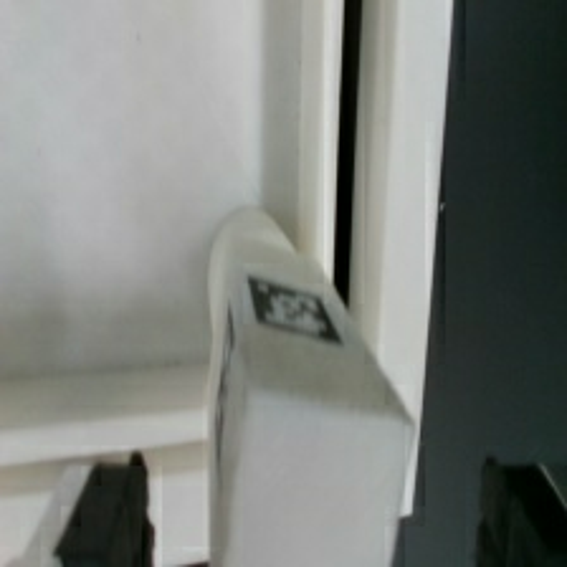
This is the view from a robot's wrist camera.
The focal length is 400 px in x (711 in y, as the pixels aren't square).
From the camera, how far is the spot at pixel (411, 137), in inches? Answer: 5.4 inches
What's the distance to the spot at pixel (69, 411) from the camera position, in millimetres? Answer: 129 millimetres
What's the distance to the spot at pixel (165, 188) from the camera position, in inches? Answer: 5.7 inches
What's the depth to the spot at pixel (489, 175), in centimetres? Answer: 18.0 centimetres
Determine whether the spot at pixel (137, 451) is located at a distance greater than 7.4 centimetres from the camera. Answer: yep
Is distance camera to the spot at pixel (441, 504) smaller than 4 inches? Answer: nope
